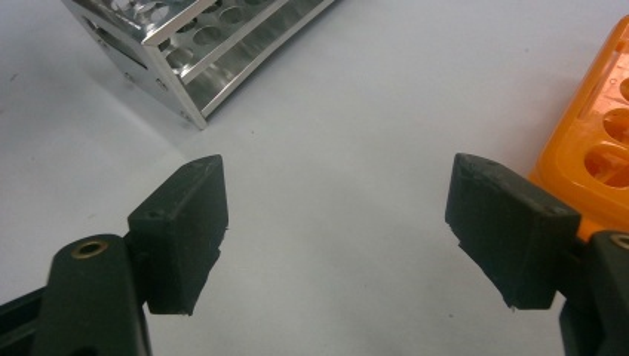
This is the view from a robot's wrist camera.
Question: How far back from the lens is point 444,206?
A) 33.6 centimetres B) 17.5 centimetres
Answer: B) 17.5 centimetres

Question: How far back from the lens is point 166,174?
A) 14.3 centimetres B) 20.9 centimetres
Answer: B) 20.9 centimetres

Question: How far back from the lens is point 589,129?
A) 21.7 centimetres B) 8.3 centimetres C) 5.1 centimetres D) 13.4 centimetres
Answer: D) 13.4 centimetres

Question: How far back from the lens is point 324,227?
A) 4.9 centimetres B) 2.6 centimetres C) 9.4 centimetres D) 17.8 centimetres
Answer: D) 17.8 centimetres

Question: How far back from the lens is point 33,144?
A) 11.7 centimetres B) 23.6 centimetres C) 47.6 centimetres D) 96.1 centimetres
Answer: B) 23.6 centimetres

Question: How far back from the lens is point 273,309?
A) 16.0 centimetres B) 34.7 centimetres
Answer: A) 16.0 centimetres

